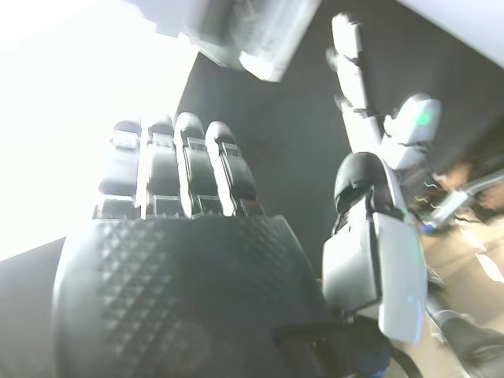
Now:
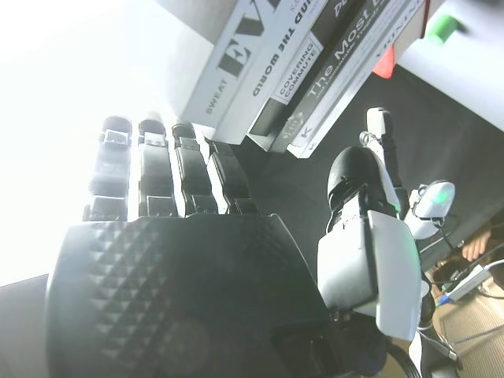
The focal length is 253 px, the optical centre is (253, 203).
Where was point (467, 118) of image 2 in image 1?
[449, 45]
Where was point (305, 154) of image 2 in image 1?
[274, 76]
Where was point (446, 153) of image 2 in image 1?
[429, 85]
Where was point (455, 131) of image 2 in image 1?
[437, 61]
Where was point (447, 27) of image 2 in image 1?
out of view
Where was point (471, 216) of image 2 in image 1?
[454, 149]
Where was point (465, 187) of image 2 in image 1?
[448, 119]
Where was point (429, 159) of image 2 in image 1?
[411, 93]
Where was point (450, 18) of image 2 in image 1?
out of view
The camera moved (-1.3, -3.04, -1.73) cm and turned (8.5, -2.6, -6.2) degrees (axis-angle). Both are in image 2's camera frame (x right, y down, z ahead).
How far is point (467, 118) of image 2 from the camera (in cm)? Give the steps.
Match in image 1: (449, 45)
Lens distortion: too large to triangulate
Estimated depth ≈ 72.7 cm
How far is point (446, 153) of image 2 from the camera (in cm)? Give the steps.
Match in image 1: (429, 85)
Lens distortion: too large to triangulate
Estimated depth ≈ 78.2 cm
